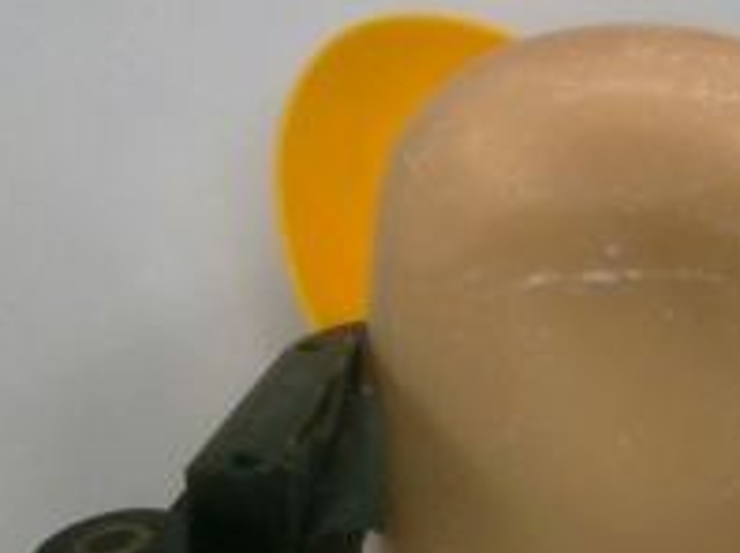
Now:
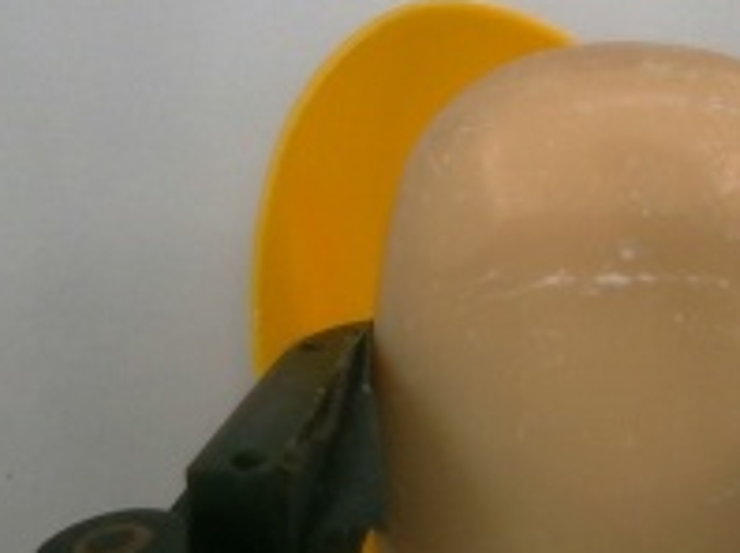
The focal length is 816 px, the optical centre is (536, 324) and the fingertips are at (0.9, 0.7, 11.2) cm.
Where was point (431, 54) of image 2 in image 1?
[398, 65]
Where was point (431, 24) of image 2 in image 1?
[396, 36]
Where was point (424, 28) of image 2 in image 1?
[388, 40]
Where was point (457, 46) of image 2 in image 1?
[424, 56]
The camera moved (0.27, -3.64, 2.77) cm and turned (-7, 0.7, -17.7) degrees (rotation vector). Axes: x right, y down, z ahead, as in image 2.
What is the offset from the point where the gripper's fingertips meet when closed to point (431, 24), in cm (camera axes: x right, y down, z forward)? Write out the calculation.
Same point in image 1: (396, 36)
Lens distortion: small
Corrected for the turn = (396, 36) rotated by (7, -0.7, 17.7) degrees = (493, -114)
Shift in y = -114 - 24 = -138 px
Pixels from centre = -114 - 324 = -438 px
Depth = (focal length * move down - pixels from centre * move ahead) / shift = (816 * (-3.64) - (-438) * 2.77) / (-138) = (-2970.24 - (-1213.26)) / (-138) = -1756.98 / (-138) = 12.7 cm
Right of the camera = (x - centre x) * depth / focal length = (431 - 536) * 12.7 / 816 = -1.6 cm
Down from the camera = (y - centre y) * depth / focal length = (24 - 324) * 12.7 / 816 = -4.7 cm
From the fingertips = (right, down, depth) - fingertips = (-1.6, -4.7, 12.7) - (0.9, 0.7, 11.2) = (-2.5, -5.4, 1.5) cm
Is that point where the fingertips would close? no
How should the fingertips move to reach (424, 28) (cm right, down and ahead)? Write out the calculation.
Same point in image 1: (388, 40)
Lens distortion: small
Corrected for the turn = (388, 40) rotated by (7, -0.7, 17.7) degrees = (484, -112)
Shift in y = -112 - 28 = -140 px
Pixels from centre = -112 - 324 = -436 px
Depth = (focal length * move down - pixels from centre * move ahead) / shift = (816 * (-3.64) - (-436) * 2.77) / (-140) = (-2970.24 - (-1207.72)) / (-140) = -1762.52 / (-140) = 12.6 cm
Right of the camera = (x - centre x) * depth / focal length = (424 - 536) * 12.6 / 816 = -1.7 cm
Down from the camera = (y - centre y) * depth / focal length = (28 - 324) * 12.6 / 816 = -4.6 cm
From the fingertips = (right, down, depth) - fingertips = (-1.7, -4.6, 12.6) - (0.9, 0.7, 11.2) = (-2.6, -5.3, 1.4) cm
Is that point where the fingertips would close? no
